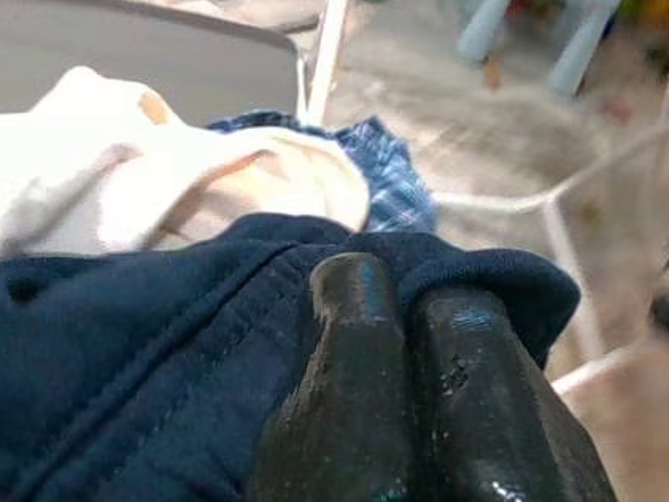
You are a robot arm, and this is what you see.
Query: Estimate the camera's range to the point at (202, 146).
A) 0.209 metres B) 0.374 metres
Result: A
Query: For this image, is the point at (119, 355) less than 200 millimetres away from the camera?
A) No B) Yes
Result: B
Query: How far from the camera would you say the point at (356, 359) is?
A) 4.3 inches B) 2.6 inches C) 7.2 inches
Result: B
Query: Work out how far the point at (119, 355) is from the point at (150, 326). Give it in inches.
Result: 0.3 inches
